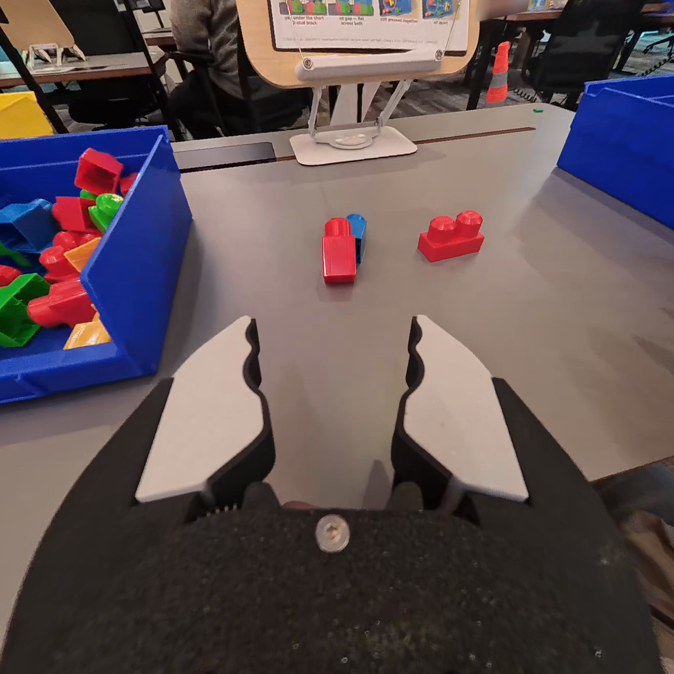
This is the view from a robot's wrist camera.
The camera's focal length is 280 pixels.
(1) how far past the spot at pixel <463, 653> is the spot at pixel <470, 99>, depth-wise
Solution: 93.3 inches
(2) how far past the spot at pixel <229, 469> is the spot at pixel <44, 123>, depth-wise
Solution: 16.3 inches
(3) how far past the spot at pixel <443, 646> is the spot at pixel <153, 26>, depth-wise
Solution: 109.3 inches
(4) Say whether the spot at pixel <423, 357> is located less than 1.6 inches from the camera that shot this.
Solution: nope
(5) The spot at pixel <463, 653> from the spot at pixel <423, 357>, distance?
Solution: 2.8 inches
